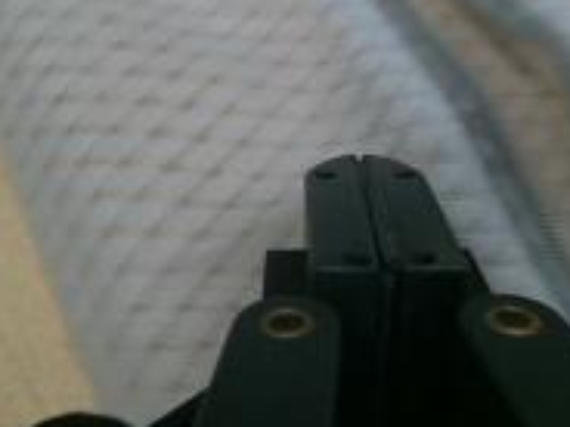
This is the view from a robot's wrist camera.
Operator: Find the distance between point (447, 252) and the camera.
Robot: 79 mm
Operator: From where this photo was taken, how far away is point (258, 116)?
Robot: 109 mm
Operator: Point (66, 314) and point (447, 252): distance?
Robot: 70 mm
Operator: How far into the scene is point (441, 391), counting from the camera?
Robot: 78 mm
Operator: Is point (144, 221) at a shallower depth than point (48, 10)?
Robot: yes
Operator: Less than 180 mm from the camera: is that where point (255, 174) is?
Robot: yes
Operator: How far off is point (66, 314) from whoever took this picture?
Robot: 118 mm
